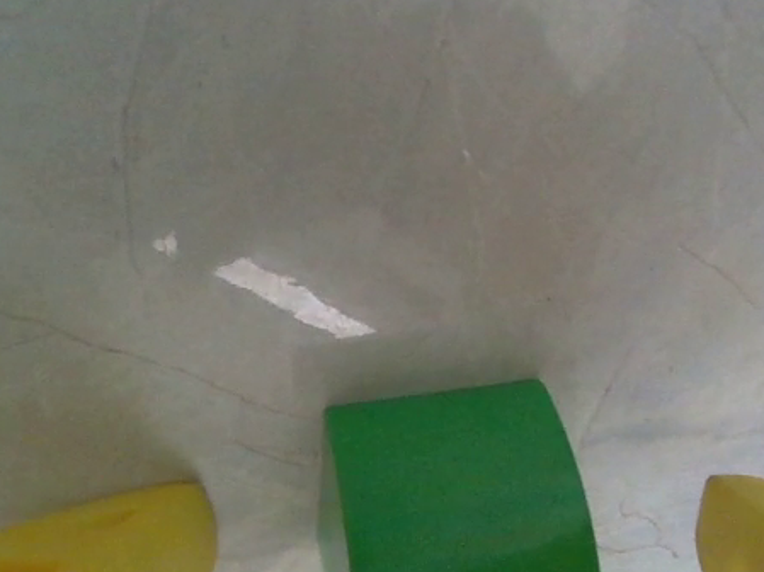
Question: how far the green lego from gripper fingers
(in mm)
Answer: 12mm

